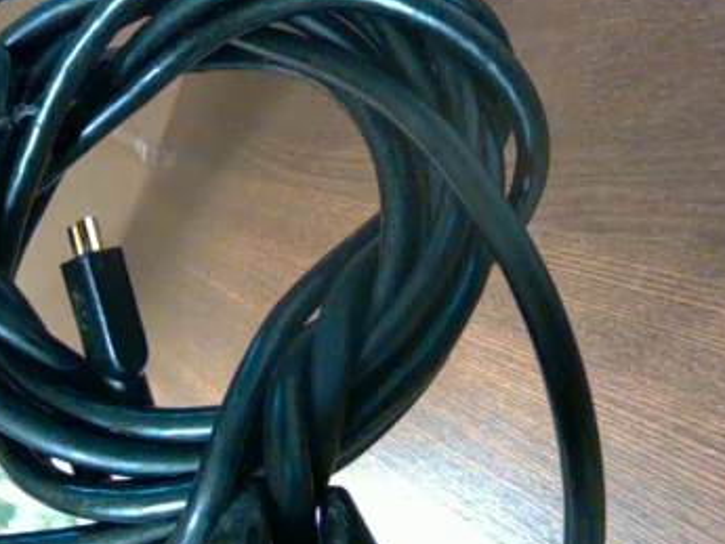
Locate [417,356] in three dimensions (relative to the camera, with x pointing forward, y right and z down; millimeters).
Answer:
(116, 9, 14)

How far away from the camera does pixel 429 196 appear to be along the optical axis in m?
0.12

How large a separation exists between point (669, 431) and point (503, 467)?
7.2 centimetres

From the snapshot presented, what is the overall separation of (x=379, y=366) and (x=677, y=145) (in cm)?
20.9

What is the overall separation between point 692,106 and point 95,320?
244 mm

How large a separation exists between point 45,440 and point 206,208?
1.811ft

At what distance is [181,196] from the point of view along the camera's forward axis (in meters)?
0.71

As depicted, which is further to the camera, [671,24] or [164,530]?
[671,24]

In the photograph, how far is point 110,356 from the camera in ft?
0.39

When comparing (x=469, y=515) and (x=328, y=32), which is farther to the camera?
(x=469, y=515)

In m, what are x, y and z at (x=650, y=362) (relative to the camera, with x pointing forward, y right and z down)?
(0.255, 0.103, 0.033)

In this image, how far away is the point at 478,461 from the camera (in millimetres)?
302

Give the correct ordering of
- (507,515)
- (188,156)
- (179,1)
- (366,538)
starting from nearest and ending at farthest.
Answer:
(366,538) < (179,1) < (507,515) < (188,156)

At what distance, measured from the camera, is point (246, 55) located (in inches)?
5.03

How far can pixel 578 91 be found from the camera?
1.056ft

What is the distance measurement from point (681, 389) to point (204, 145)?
0.57 m

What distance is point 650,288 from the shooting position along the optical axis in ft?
0.87

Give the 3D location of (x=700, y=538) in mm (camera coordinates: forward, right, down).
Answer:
(223, 106, 84)

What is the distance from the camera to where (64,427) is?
112 mm

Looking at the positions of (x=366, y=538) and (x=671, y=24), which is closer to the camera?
(x=366, y=538)

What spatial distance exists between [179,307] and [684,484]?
48.2cm

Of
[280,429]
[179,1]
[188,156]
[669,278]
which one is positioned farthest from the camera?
[188,156]

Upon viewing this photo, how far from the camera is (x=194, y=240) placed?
64.7 centimetres
